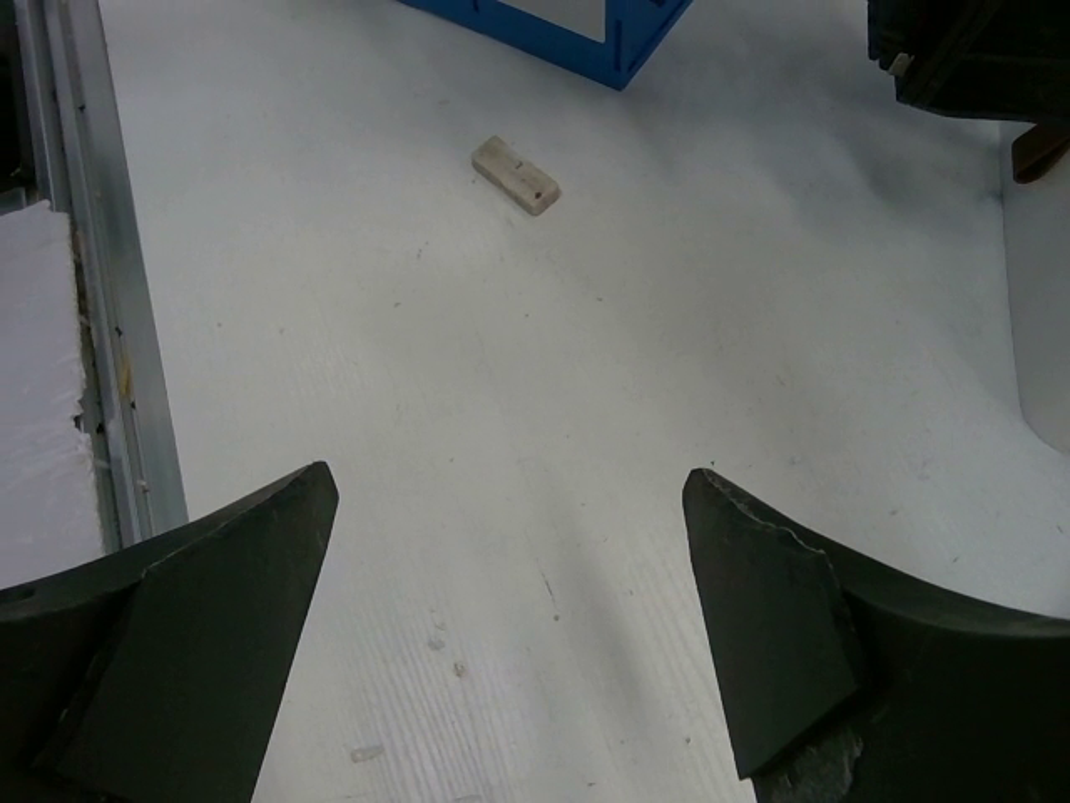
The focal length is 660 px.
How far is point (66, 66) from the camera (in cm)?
46.5
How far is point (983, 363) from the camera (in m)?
0.313
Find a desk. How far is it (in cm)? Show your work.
Position in the image: (502, 385)
Endpoints: (171, 401), (1017, 401)
Size in pixels = 1017 - 171 = 846 px
True size ≈ 42.6 cm
Depth = focal length × true size / size in pixels = 660 × 42.6 / 846 = 33.2 cm
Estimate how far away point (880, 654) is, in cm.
6.7
